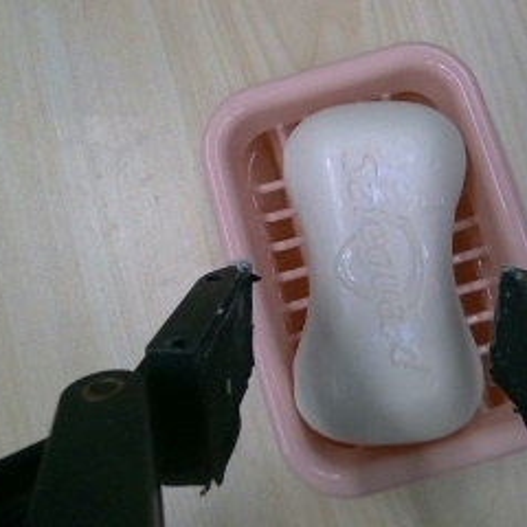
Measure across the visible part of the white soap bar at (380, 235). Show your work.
Physical size ~ 9.1 cm
Edge pixels: (375, 101), (390, 444)
Size in pixels = sqrt((390 - 375)**2 + (444 - 101)**2) = 343 px
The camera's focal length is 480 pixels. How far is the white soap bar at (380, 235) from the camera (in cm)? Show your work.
Depth = focal length * physical size / size in pixels = 480 * 9.1 / 343 = 12.7 cm
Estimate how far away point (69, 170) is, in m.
0.17
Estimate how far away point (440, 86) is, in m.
0.14
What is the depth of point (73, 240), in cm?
17.3
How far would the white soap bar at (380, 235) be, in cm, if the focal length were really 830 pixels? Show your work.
Depth = focal length * physical size / size in pixels = 830 * 9.1 / 343 = 22.0 cm
